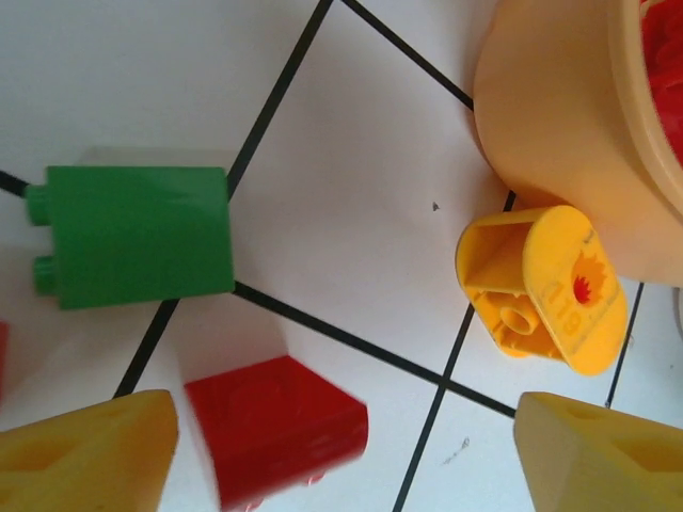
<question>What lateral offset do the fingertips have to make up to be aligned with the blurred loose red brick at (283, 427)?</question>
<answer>That's 0.5 in left.</answer>
